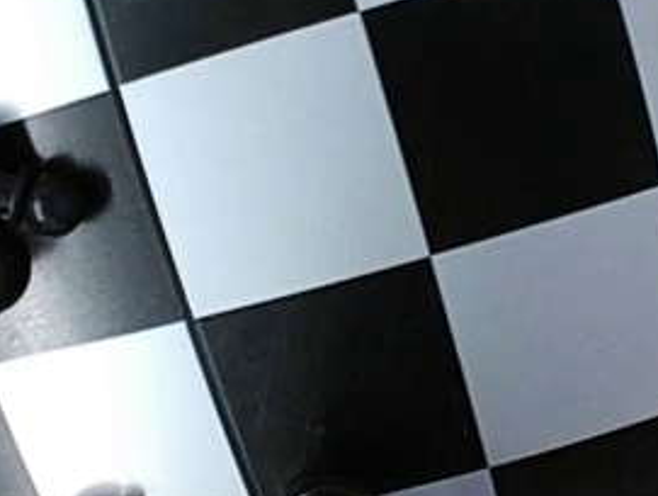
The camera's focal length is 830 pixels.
The depth of the spot at pixel (241, 429) is 0.112 m.
From where the picture was taken, the spot at pixel (343, 429) is about 0.111 m away.
The camera's distance to the spot at pixel (586, 88) comes out to 0.098 m.
